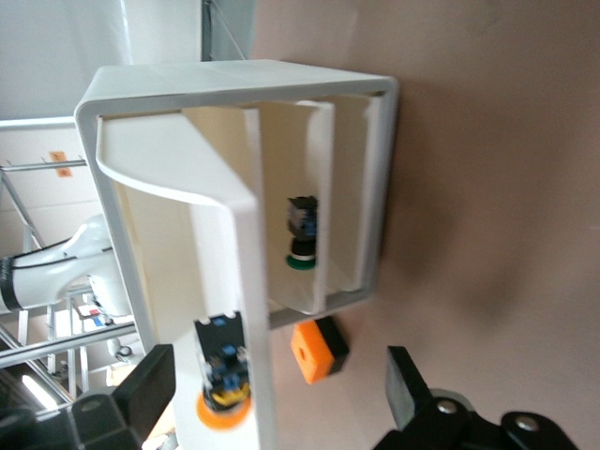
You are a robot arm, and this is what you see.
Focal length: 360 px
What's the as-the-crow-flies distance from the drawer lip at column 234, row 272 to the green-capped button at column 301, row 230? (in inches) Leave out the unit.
8.8
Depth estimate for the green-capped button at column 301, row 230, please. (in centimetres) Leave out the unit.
39.0
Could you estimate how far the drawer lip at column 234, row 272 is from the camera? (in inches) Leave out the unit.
6.7
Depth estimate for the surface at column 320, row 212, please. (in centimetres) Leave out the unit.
38.2
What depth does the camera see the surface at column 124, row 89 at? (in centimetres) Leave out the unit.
30.8
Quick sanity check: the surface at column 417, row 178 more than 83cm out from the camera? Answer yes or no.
no
